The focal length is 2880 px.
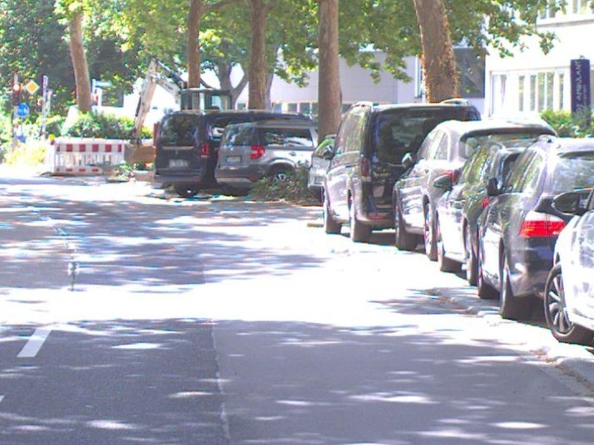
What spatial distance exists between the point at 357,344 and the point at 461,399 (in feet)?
13.8

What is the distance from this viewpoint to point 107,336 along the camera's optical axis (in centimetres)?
2149

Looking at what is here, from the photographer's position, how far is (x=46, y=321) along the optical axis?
76.8 feet

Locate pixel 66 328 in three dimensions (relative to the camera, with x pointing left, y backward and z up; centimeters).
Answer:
(179, -2243, -82)

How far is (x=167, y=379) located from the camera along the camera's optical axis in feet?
57.6

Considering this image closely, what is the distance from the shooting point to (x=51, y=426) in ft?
48.4

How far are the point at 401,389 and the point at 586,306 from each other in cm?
398

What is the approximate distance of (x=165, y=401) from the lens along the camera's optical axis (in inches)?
657

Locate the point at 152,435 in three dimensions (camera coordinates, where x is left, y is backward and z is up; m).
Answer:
(0.72, -14.34, -1.05)

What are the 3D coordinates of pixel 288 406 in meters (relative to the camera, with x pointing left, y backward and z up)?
(0.05, -15.76, -1.00)

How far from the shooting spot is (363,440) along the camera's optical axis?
14.1 metres

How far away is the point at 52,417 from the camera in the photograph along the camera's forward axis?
15.2 metres

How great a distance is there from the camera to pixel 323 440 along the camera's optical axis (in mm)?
14119

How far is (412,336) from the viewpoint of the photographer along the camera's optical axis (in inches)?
833
